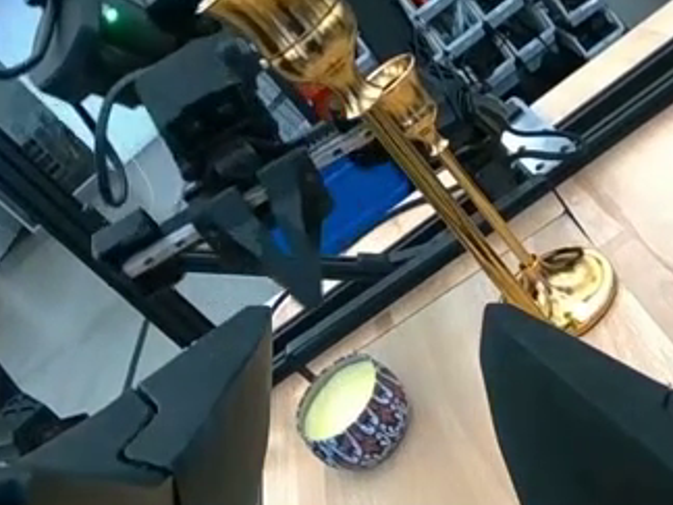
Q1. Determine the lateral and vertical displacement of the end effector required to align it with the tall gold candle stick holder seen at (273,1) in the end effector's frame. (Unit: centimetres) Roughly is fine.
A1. Left: 2 centimetres and up: 5 centimetres.

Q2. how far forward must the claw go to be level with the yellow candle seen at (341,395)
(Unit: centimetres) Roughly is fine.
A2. 22 centimetres.

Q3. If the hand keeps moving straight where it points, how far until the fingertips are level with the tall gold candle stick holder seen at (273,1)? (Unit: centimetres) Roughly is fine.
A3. 6 centimetres.

